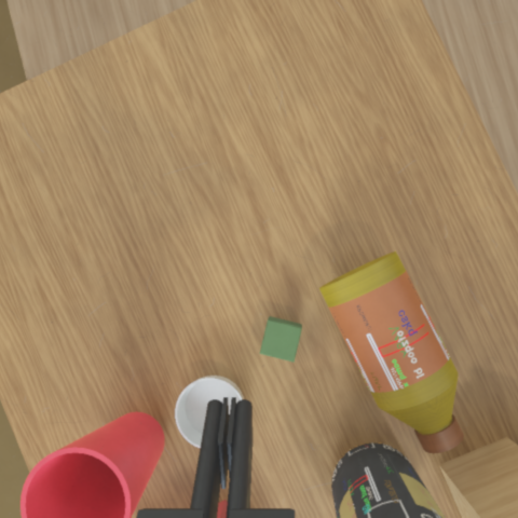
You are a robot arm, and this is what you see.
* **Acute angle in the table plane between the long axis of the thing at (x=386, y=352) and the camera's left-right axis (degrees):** 64
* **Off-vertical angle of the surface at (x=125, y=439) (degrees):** 6
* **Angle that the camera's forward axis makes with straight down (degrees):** 5
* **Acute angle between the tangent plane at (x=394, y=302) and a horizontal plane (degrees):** 16
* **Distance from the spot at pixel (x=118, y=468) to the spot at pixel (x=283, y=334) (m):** 0.14
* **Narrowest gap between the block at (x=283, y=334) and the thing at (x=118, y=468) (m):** 0.10
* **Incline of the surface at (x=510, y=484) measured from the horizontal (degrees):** 90
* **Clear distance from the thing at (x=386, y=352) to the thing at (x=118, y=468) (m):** 0.16
